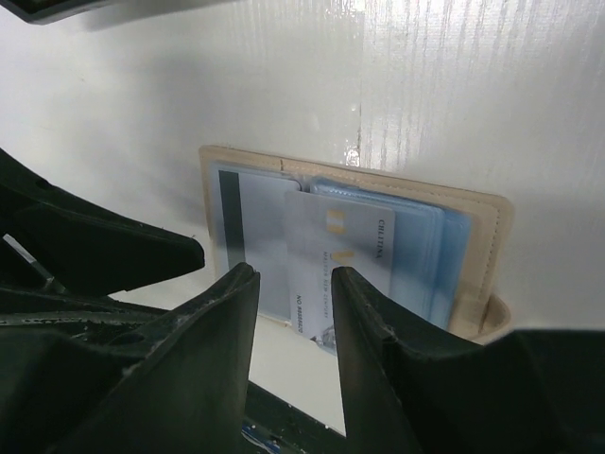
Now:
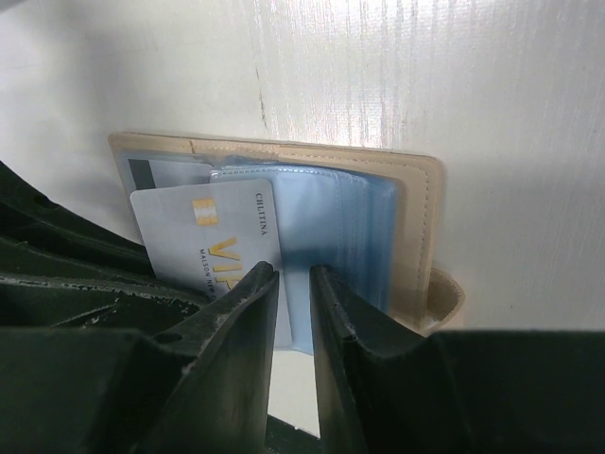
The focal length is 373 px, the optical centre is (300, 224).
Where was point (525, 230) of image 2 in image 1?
[580, 267]
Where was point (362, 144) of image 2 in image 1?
[441, 180]
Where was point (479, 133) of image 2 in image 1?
[550, 184]
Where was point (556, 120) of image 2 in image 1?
out of view
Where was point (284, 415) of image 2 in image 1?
[317, 413]
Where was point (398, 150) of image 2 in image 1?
[474, 189]
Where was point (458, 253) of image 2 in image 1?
[516, 281]
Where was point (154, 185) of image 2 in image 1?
[239, 196]
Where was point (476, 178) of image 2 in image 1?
[542, 219]
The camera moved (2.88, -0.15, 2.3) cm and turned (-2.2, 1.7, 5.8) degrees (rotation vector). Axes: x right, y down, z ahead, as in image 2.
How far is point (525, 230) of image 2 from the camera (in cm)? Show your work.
Same point in image 1: (580, 267)
Lens distortion: small
Corrected for the turn = (580, 267) rotated by (2.2, -1.7, -5.8) degrees = (565, 225)
Shift in x = 565 - 525 = 40 px
Pixels from centre = 565 - 300 = 265 px
Depth = (focal length * move right - pixels from centre * move ahead) / shift = (373 * 2.88 - 265 * 2.3) / 40 = (1074.24 - 609.5) / 40 = 464.74 / 40 = 11.6 cm
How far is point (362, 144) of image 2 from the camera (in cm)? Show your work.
Same point in image 1: (441, 180)
Lens distortion: small
Corrected for the turn = (441, 180) rotated by (2.2, -1.7, -5.8) degrees = (423, 153)
Shift in x = 423 - 362 = 61 px
Pixels from centre = 423 - 300 = 123 px
Depth = (focal length * move right - pixels from centre * move ahead) / shift = (373 * 2.88 - 123 * 2.3) / 61 = (1074.24 - 282.9) / 61 = 791.34 / 61 = 13.0 cm
